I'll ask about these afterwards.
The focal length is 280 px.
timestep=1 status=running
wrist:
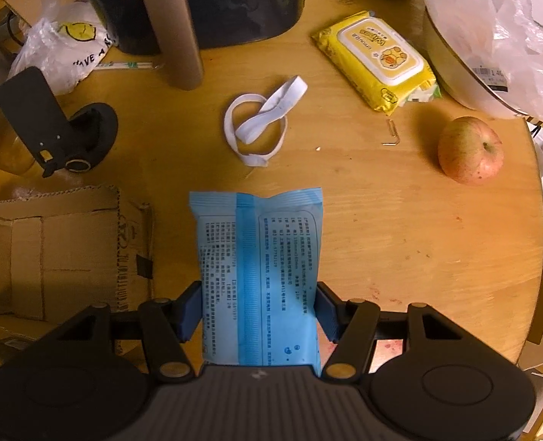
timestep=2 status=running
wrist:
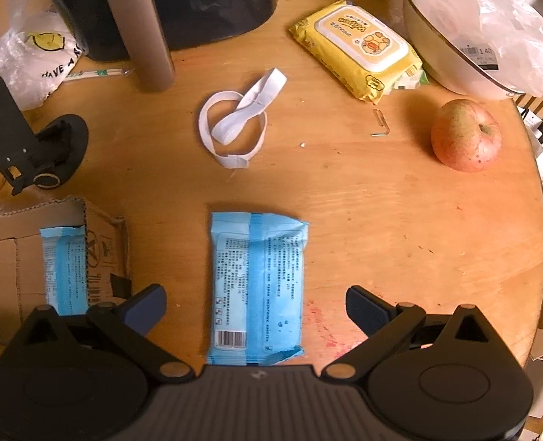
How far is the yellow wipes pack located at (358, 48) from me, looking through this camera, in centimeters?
About 23.3 cm.

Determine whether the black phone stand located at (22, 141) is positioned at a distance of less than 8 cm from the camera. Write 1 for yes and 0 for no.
0

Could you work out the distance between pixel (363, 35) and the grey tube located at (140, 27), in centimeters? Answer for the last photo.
About 20.9 cm.

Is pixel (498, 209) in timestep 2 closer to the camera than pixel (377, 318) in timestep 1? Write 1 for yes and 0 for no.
0

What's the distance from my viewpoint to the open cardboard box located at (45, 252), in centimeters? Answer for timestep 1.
About 24.8 cm.

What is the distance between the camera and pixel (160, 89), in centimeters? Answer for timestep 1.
About 28.3 cm.

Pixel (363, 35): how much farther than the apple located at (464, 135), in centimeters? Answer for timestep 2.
About 3.1 cm.

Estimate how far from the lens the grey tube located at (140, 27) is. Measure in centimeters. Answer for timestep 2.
About 15.8 cm.

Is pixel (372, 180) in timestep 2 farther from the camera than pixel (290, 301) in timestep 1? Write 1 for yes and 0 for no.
1

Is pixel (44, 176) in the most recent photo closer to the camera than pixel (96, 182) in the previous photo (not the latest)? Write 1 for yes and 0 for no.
1

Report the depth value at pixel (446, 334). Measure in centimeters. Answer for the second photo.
About 6.6 cm.

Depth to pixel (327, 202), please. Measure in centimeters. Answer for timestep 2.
About 24.6 cm.

